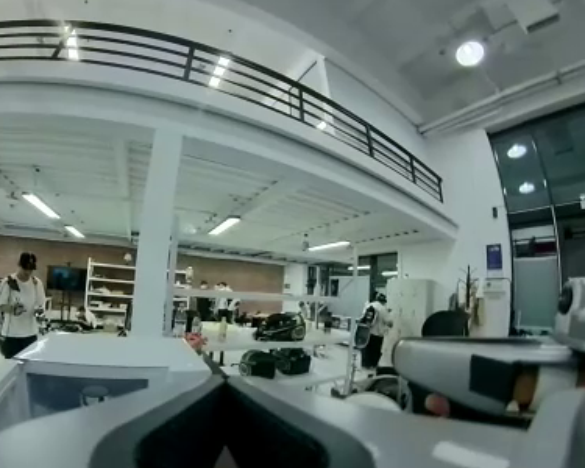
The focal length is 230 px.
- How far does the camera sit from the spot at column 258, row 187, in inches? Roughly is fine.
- 123in.
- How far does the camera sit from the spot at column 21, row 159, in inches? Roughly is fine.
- 65in.
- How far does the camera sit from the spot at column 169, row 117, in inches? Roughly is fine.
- 55in.
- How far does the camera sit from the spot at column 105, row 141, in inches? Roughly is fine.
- 72in.
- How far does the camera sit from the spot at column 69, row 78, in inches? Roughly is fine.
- 37in.
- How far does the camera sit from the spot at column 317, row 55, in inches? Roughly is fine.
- 140in.
